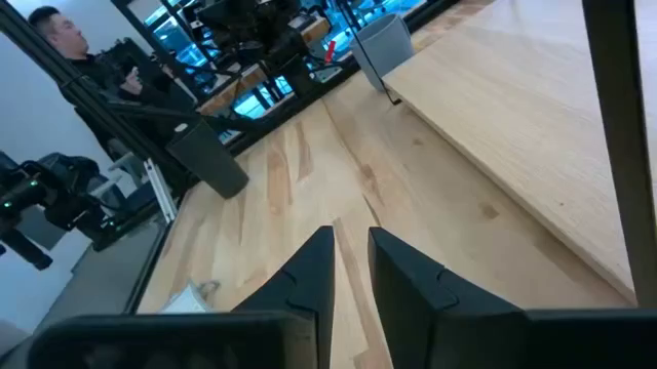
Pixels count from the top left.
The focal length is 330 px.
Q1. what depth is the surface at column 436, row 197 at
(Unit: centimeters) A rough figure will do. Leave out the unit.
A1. 31

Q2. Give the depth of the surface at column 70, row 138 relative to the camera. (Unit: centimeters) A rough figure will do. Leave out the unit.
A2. 326

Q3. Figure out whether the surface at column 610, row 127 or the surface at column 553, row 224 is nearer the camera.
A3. surface at column 610, row 127

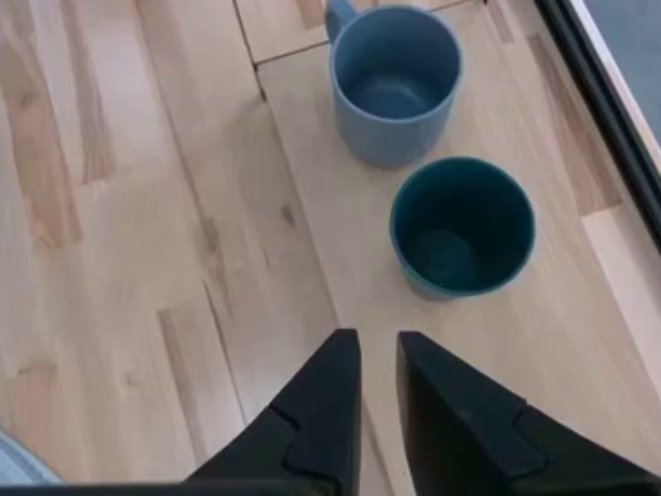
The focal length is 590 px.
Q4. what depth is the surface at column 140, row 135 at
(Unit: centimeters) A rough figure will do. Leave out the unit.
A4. 53

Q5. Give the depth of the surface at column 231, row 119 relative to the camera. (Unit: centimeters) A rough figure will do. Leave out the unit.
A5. 53

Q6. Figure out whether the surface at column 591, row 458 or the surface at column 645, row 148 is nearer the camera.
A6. surface at column 591, row 458

